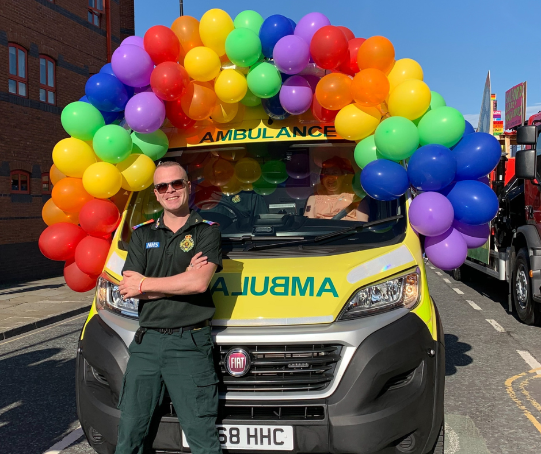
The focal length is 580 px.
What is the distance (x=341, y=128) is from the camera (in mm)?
3979

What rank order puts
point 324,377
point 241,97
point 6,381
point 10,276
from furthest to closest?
point 10,276 > point 6,381 > point 241,97 > point 324,377

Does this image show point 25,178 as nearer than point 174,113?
No

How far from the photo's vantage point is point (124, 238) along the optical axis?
3812mm

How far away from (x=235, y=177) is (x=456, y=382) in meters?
2.92

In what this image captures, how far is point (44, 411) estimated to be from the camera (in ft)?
16.0

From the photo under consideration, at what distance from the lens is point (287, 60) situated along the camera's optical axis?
13.1ft

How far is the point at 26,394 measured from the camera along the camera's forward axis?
5.34 meters

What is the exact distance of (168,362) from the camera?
2.82m

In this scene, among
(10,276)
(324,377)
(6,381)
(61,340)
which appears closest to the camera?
(324,377)

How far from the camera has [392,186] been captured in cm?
366

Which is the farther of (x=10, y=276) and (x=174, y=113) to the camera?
(x=10, y=276)

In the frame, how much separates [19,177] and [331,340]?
46.2 ft

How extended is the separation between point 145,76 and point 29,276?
481 inches

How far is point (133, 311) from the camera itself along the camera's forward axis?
3158mm

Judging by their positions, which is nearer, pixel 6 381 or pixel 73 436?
pixel 73 436

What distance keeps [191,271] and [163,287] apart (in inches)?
6.1

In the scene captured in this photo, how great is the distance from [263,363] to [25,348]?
5.50 m

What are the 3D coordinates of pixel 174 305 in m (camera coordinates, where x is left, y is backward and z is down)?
(0.48, -2.88, 0.39)

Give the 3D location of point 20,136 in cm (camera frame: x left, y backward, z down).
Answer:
(643, -1484, -232)

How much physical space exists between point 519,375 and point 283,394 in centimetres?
376

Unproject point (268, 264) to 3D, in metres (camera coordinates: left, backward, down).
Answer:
(0.01, -3.28, 0.21)

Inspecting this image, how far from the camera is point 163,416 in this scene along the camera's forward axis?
290cm
